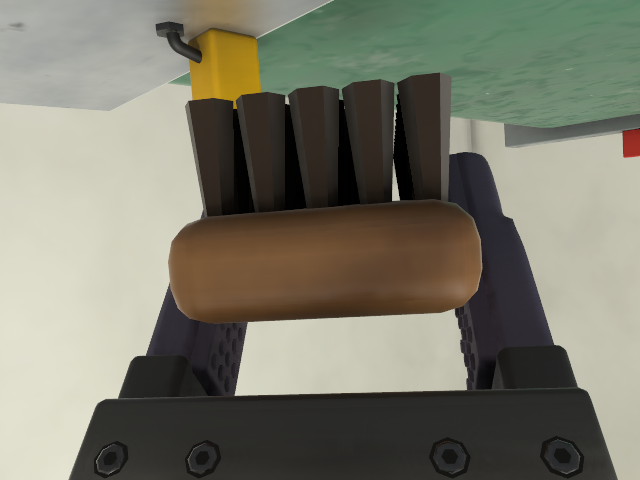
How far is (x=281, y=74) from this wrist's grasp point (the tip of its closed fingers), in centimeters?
25.4

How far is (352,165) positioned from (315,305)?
0.047m

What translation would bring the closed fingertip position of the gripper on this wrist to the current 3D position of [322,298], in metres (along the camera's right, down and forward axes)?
(-0.007, 0.021, -0.061)

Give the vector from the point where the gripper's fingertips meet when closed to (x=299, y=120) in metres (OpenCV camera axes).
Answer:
(-0.010, -0.004, -0.057)

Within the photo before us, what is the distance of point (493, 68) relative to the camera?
1.268ft

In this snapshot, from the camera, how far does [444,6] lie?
25.4 cm

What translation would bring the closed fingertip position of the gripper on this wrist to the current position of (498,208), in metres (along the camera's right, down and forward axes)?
(0.030, 0.007, -0.024)

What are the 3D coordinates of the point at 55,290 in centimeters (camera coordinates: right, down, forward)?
(-34.8, 6.6, 67.2)

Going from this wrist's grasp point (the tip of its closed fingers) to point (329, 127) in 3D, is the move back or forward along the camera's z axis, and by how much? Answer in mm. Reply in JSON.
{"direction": "back", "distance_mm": 56}

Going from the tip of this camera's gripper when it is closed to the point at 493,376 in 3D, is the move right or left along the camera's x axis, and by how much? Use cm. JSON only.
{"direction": "right", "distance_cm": 2.2}

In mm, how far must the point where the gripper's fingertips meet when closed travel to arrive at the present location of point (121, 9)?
147

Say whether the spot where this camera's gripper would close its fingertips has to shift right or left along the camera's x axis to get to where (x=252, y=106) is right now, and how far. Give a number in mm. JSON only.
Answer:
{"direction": "left", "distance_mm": 17}

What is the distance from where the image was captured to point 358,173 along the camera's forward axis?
0.074 metres

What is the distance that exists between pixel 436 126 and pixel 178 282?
42 mm

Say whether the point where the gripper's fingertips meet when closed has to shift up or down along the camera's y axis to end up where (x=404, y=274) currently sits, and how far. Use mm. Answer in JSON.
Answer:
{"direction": "down", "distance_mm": 18}

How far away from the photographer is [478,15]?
271 millimetres

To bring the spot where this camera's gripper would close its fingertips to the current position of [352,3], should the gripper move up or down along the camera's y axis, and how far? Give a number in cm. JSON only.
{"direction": "up", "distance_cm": 9.9}

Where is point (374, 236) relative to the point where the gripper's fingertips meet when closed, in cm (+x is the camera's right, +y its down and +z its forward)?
(0.0, 1.3, -6.3)

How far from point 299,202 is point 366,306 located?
1.19 inches

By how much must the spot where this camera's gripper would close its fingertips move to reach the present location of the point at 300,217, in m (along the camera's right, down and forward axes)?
(-0.010, 0.010, -0.059)
